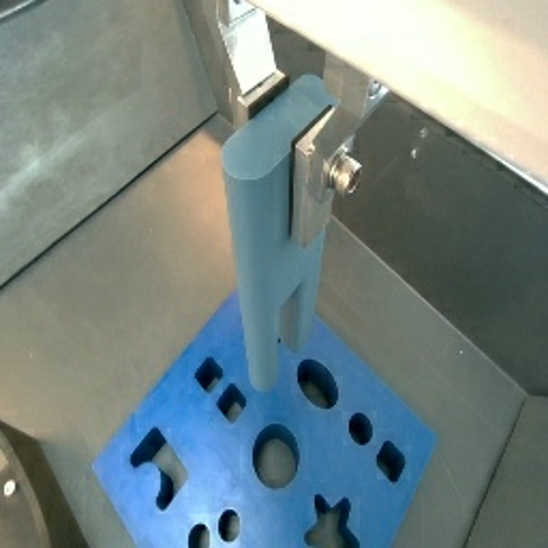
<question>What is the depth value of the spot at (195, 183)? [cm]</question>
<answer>Roughly 51.4cm.</answer>
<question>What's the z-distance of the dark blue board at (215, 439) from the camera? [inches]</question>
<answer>Roughly 12.3in.</answer>
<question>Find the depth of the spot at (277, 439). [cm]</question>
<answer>Roughly 35.4cm.</answer>
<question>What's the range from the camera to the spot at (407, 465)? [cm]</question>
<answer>Roughly 30.5cm.</answer>
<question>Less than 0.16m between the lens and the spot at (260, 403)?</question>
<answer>Nope.</answer>
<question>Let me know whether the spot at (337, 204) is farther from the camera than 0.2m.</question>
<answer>Yep.</answer>
